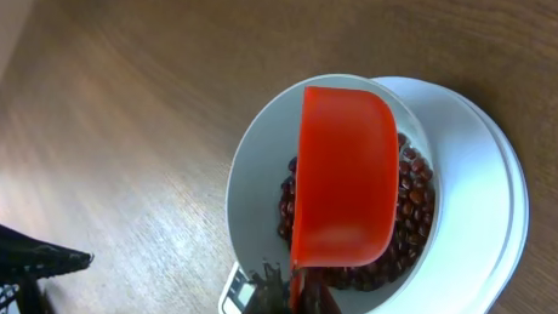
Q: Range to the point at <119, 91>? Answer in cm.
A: Maybe 49.9 cm.
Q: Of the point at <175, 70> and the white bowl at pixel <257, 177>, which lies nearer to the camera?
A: Going with the white bowl at pixel <257, 177>.
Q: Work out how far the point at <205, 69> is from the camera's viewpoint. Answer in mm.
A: The depth is 400 mm.
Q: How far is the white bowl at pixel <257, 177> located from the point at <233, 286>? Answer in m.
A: Just about 0.110 m.
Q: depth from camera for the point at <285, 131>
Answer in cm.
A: 22.9 cm.
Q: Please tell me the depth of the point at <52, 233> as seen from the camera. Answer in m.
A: Approximately 0.541 m.
